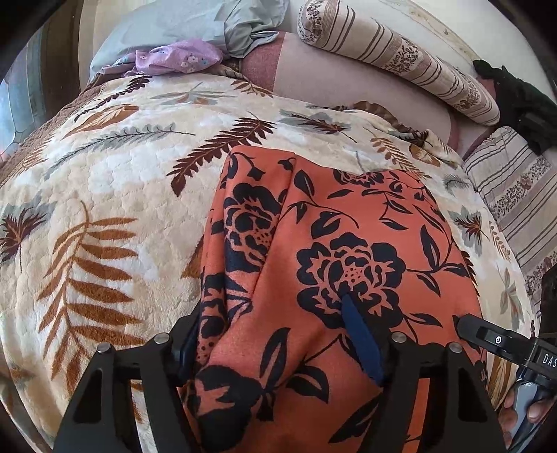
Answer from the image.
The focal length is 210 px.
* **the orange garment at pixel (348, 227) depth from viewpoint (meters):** 0.136
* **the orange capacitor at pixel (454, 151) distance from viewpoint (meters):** not visible
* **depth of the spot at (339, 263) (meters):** 0.120
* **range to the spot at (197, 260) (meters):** 0.148
